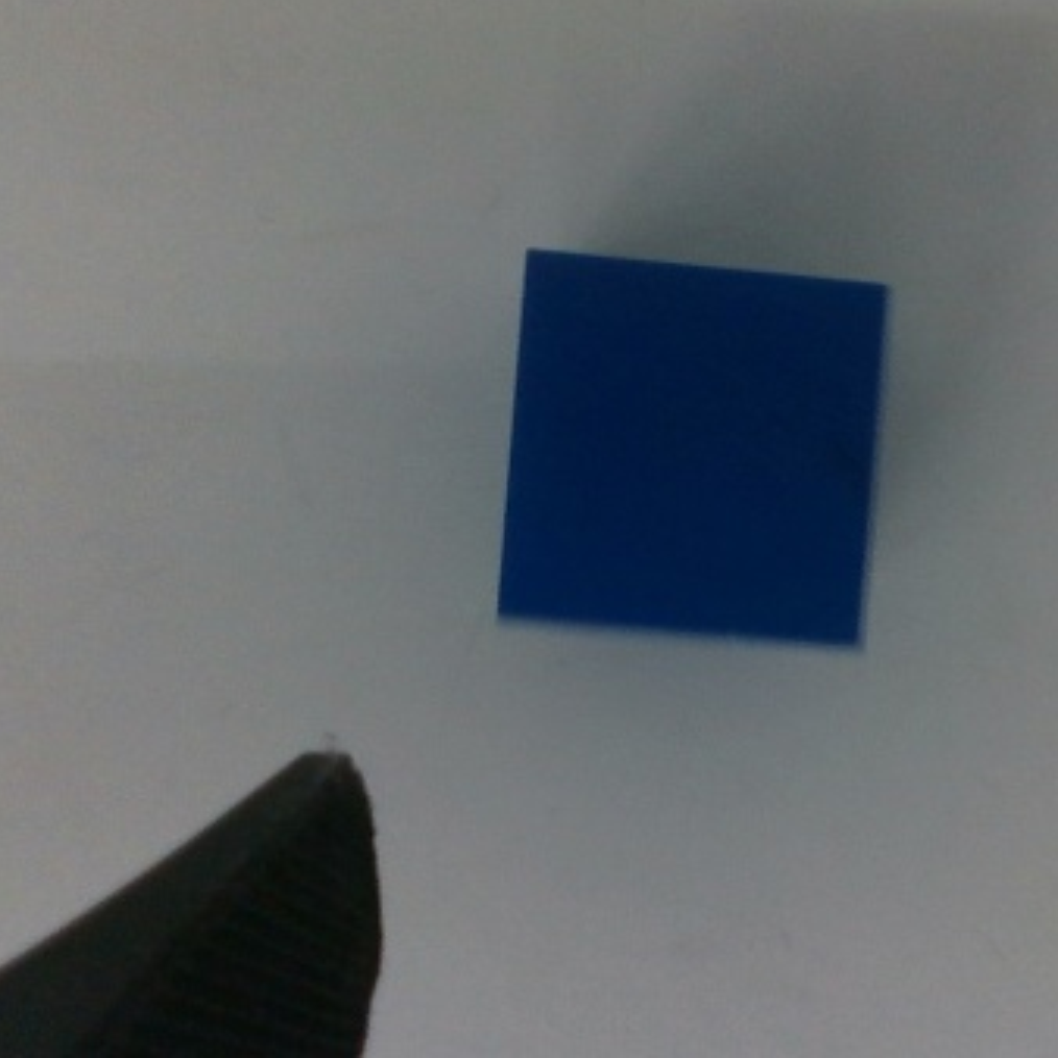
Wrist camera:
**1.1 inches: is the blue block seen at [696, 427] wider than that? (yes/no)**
Yes

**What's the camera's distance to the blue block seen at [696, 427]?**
About 18.7 centimeters

